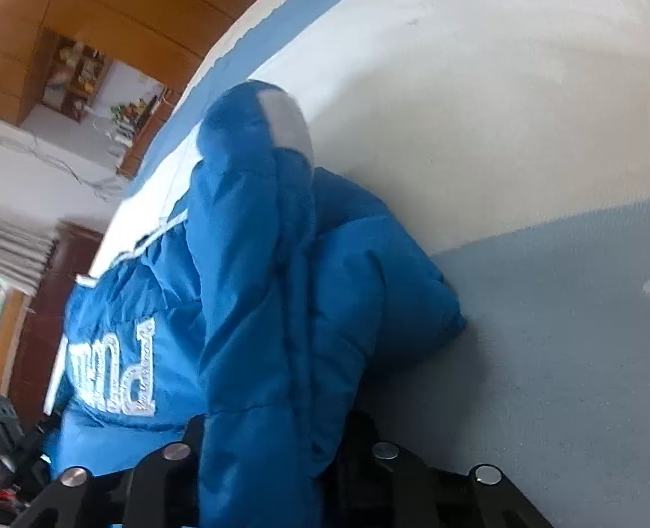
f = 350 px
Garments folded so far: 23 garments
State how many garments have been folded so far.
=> 23 garments have been folded so far.
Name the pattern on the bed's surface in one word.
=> Striped
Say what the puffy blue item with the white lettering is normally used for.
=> Wearing to keep warm
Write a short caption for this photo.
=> Blue puffer jacket on a bed
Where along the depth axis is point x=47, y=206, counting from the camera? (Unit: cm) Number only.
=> 208.8
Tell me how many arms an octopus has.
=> An octopus has eight arms.
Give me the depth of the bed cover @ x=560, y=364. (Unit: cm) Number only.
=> 6.9
